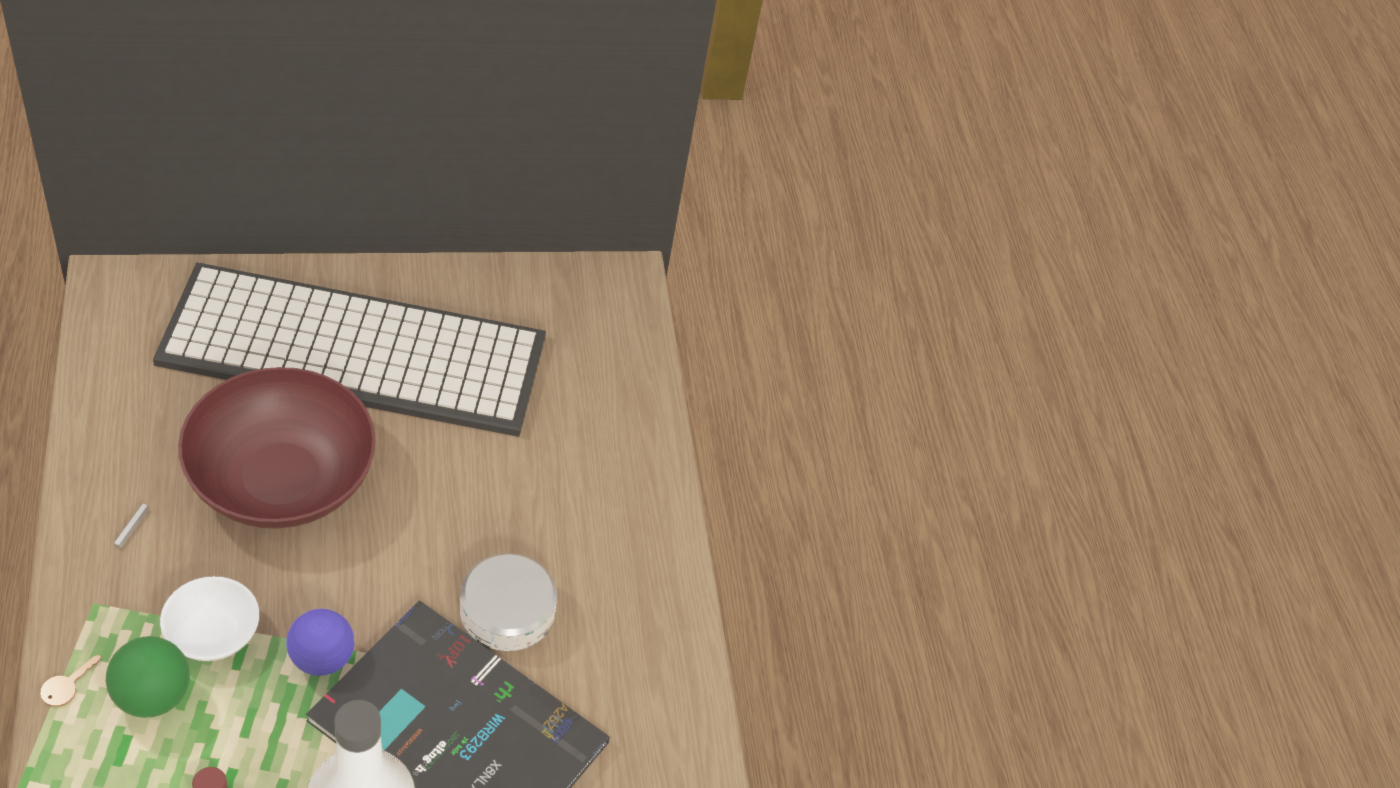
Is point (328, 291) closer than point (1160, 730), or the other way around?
point (328, 291)

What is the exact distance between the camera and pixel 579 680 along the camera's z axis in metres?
1.509

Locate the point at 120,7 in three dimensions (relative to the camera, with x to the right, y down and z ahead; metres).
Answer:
(-0.505, -0.337, 1.496)

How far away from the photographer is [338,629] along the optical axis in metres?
1.449

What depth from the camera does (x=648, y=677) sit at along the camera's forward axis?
152.0 cm

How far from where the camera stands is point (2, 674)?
2.211m

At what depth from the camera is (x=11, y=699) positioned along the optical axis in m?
2.192

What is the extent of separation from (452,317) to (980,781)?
104.4cm

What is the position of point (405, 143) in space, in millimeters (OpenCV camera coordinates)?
(-286, -243, 1668)

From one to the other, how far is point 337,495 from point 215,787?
0.302 m

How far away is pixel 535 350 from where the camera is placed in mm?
1714

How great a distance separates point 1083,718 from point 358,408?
48.88 inches

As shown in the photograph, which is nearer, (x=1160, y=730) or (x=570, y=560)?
(x=570, y=560)

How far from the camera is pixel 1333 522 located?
2668 mm

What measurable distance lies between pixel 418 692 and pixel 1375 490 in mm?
1816

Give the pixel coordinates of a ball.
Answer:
[147, 677]

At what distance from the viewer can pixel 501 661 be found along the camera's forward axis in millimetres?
1496
